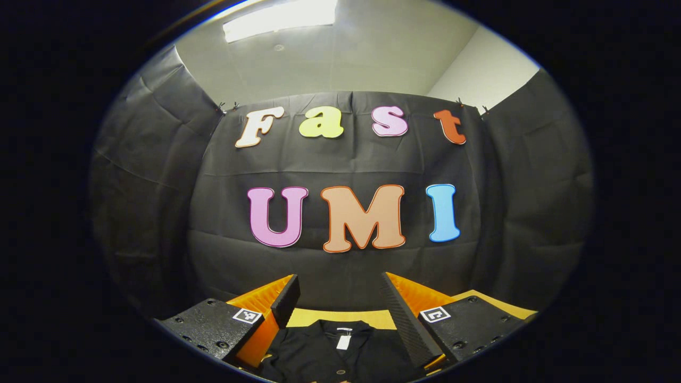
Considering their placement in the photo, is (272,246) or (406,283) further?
(272,246)

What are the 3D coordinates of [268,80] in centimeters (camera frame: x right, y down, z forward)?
(-91.9, -163.6, 154.5)

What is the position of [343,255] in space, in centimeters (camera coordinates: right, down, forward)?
(1.4, 27.3, 61.6)

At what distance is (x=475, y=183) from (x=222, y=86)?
2.896 meters

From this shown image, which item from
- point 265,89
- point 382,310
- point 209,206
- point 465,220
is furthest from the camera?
point 265,89

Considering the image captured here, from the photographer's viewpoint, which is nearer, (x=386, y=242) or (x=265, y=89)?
(x=386, y=242)

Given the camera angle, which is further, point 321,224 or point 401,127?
point 401,127

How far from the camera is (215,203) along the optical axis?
696mm

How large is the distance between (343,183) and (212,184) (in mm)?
715

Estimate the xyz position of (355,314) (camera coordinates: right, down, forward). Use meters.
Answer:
(0.062, 0.562, 0.518)

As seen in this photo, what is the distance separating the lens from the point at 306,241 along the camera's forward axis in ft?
2.093

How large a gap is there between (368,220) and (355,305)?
0.421m

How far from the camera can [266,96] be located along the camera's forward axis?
1.827m

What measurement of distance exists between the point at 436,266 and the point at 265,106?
4.429 ft

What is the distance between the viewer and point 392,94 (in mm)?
825

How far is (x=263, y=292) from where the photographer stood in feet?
0.329

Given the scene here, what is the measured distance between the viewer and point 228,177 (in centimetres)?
73.8

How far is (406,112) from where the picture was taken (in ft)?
2.556

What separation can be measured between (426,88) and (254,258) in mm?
2792

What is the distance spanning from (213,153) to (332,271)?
0.979 metres

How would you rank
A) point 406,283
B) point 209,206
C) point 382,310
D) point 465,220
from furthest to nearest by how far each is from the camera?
1. point 209,206
2. point 465,220
3. point 382,310
4. point 406,283

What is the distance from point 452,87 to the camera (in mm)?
1291

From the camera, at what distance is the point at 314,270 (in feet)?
1.982
